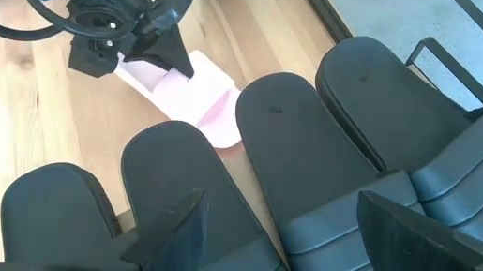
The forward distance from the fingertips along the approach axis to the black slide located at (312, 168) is 116 mm.
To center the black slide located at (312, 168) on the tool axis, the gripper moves 33 mm to the right and 29 mm down.
